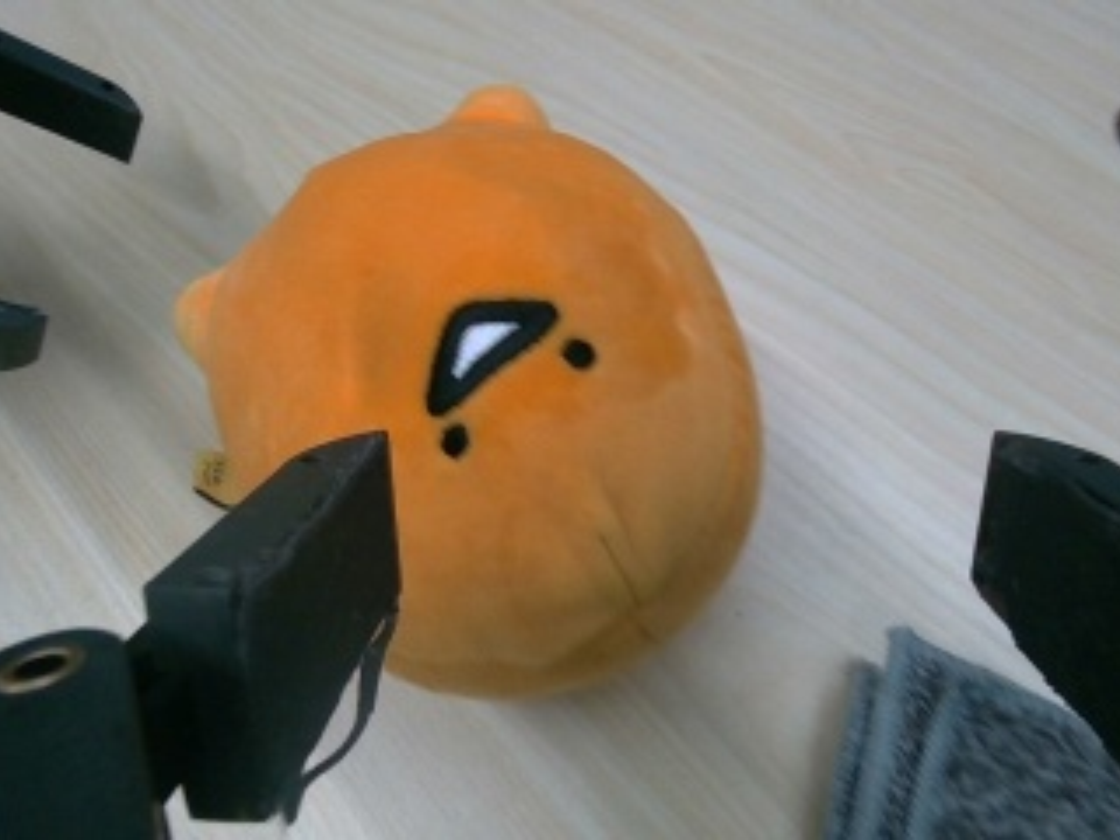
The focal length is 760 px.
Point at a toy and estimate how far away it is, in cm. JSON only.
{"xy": [495, 383], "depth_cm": 13.2}
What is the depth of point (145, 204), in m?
0.29
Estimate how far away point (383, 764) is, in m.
0.20
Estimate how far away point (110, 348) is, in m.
0.26
